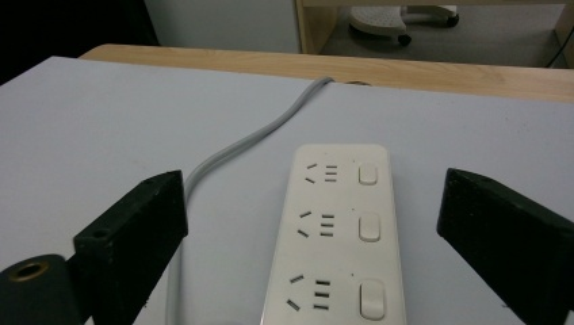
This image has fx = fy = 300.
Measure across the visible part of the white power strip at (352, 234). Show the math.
Physical size ≈ 6.8 cm
Endpoints: (279, 234), (395, 234)
Size in the image = 395 − 279 = 116 px
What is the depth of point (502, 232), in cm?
7.2
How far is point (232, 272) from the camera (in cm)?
19.6
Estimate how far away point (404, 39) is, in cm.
155.8
